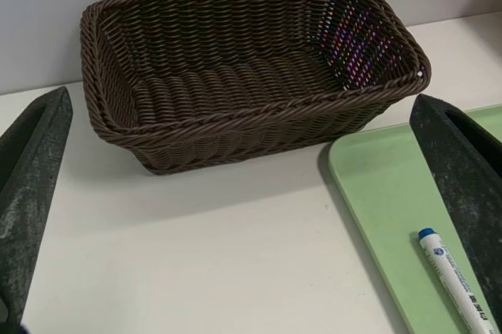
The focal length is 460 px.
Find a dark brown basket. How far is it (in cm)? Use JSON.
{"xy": [248, 65], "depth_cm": 54.1}
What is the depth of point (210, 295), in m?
0.367
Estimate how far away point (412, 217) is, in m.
0.404
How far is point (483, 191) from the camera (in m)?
0.091
